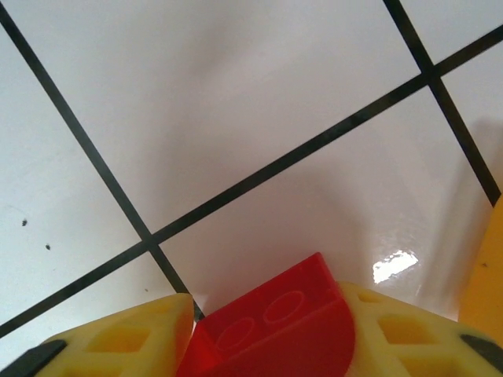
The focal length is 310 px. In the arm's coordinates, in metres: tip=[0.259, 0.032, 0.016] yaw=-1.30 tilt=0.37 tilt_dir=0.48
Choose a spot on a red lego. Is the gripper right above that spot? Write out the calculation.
Red lego: pixel (283, 322)
Spot straight below the gripper: (258, 306)
Error right in the image ~ 0.007 m
Error up in the image ~ 0.002 m
Image right, in the arm's axes = (cos(yaw), sin(yaw)) = (cos(-1.30), sin(-1.30)) = (0.267, -0.964)
Image up, in the arm's axes = (-sin(yaw), cos(yaw)) = (0.964, 0.267)
Move = error right * image right + error up * image up = 0.007 * (0.267, -0.964) + 0.002 * (0.964, 0.267) = (0.004, -0.006) m
Goal = tip + move = (0.259, 0.032) + (0.004, -0.006) = (0.263, 0.026) m
Distance to move = sqrt(0.004**2 + (-0.006)**2) = 0.007 m
Lined up (within 0.02 m)? 0.007 < 0.02, so yes
